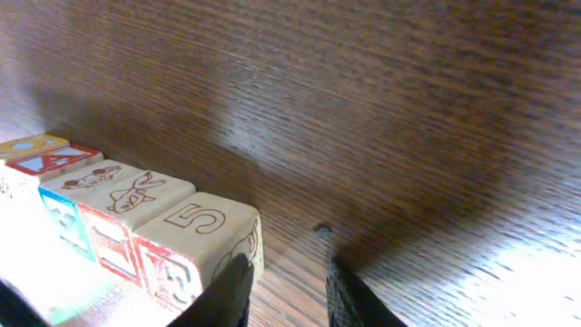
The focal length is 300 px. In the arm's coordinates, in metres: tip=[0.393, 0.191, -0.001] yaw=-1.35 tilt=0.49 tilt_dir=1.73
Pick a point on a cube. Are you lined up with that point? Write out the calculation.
Cube: pixel (73, 186)
Spot straight below the gripper: (299, 254)
Gap right in the image ~ -0.089 m
Gap up in the image ~ 0.015 m
Image right, in the arm's axes = (cos(yaw), sin(yaw)) = (cos(-1.35), sin(-1.35)) = (0.219, -0.976)
Image up, in the arm's axes = (-sin(yaw), cos(yaw)) = (0.976, 0.219)
Move = gap right * image right + gap up * image up = -0.089 * (0.219, -0.976) + 0.015 * (0.976, 0.219) = (-0.005, 0.090) m
Target = tip + move = (0.393, 0.191) + (-0.005, 0.090) = (0.388, 0.281) m
Distance to move = sqrt((-0.005)**2 + 0.090**2) = 0.090 m
Lined up (within 0.02 m)? 0.090 >= 0.02, so no
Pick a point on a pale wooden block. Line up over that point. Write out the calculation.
Pale wooden block: pixel (191, 241)
Spot straight below the gripper: (299, 254)
Gap right in the image ~ -0.025 m
Gap up in the image ~ 0.014 m
Image right, in the arm's axes = (cos(yaw), sin(yaw)) = (cos(-1.35), sin(-1.35)) = (0.219, -0.976)
Image up, in the arm's axes = (-sin(yaw), cos(yaw)) = (0.976, 0.219)
Move = gap right * image right + gap up * image up = -0.025 * (0.219, -0.976) + 0.014 * (0.976, 0.219) = (0.008, 0.027) m
Target = tip + move = (0.393, 0.191) + (0.008, 0.027) = (0.401, 0.218) m
Distance to move = sqrt(0.008**2 + 0.027**2) = 0.028 m
Lined up to begin with (within 0.02 m)? 0.028 >= 0.02, so no
